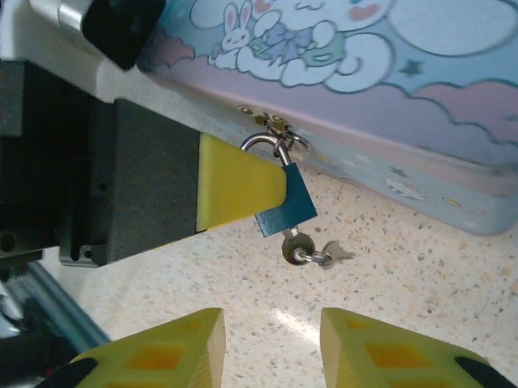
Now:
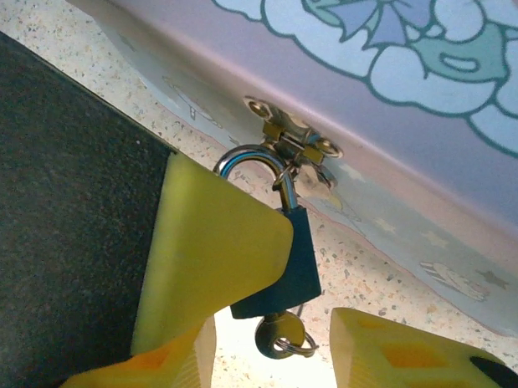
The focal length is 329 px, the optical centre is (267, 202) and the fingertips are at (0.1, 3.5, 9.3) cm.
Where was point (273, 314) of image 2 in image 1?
[288, 234]
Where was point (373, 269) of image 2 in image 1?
[406, 222]
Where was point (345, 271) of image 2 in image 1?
[383, 229]
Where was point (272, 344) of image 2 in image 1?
[294, 255]
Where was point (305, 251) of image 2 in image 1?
[300, 189]
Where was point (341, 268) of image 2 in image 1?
[379, 227]
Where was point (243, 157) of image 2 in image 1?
[253, 141]
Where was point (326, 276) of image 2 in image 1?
[369, 236]
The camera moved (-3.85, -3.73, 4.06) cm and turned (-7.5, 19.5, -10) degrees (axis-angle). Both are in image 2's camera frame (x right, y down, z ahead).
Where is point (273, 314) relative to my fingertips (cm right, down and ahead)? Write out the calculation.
In image 1: (288, 234)
Lens distortion: small
Corrected for the turn = (288, 234) rotated by (7.5, -19.5, 10) degrees = (172, 184)
Disparity in y = 184 − 314 = -130 px
Pixels from centre = 184 − 202 = -18 px
Depth = (focal length × move down − pixels from centre × move ahead) ÷ disparity = (329 × (-3.73) − (-18) × 4.06) ÷ (-130) = (-1227.17 − (-73.08)) ÷ (-130) = -1154.09 ÷ (-130) = 8.9 cm
Right of the camera = (x − centre x) × depth ÷ focal length = (273 − 267) × 8.9 ÷ 329 = 0.2 cm
Down from the camera = (y − centre y) × depth ÷ focal length = (314 − 202) × 8.9 ÷ 329 = 3.0 cm
Offset = (right, down, depth) − fingertips = (0.2, 3.0, 8.9) − (0.1, 3.5, 9.3) = (0.1, -0.5, -0.4) cm
Would the fingertips close on that exact spot? yes
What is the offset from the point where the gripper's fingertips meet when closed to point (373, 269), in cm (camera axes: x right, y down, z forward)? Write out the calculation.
In image 1: (406, 222)
Lens distortion: small
Corrected for the turn = (406, 222) rotated by (7.5, -19.5, 10) degrees = (285, 191)
Disparity in x = 285 − 373 = -88 px
Pixels from centre = 285 − 267 = 18 px
Depth = (focal length × move right − pixels from centre × move ahead) ÷ disparity = (329 × (-3.85) − 18 × 4.06) ÷ (-88) = (-1266.65 − 73.08) ÷ (-88) = -1339.73 ÷ (-88) = 15.2 cm
Right of the camera = (x − centre x) × depth ÷ focal length = (373 − 267) × 15.2 ÷ 329 = 4.9 cm
Down from the camera = (y − centre y) × depth ÷ focal length = (269 − 202) × 15.2 ÷ 329 = 3.1 cm
Offset = (right, down, depth) − fingertips = (4.9, 3.1, 15.2) − (0.1, 3.5, 9.3) = (4.8, -0.4, 5.9) cm
Would the fingertips close on that exact spot? no
